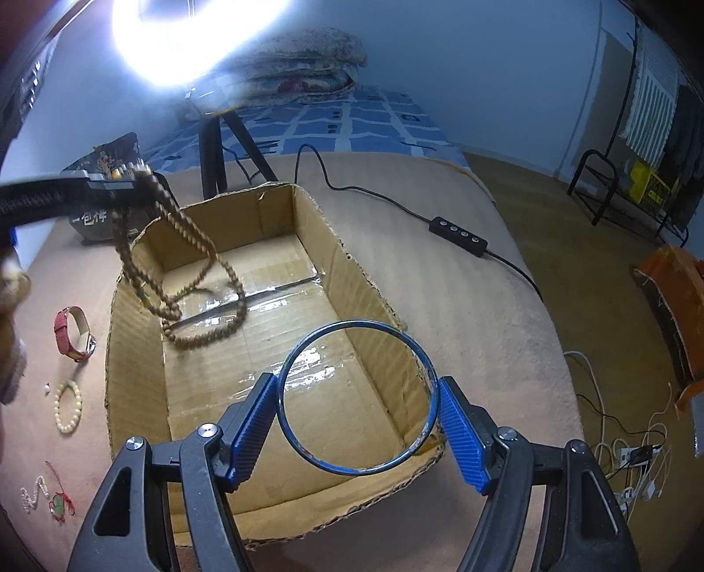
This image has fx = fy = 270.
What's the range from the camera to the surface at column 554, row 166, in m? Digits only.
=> 1.292
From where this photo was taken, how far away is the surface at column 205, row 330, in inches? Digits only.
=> 7.9
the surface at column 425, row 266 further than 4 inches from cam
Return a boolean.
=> true
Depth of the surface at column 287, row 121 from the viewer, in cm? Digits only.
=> 62.5
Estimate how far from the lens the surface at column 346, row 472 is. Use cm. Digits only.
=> 9.6
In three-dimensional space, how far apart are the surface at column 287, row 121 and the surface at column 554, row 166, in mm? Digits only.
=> 1753
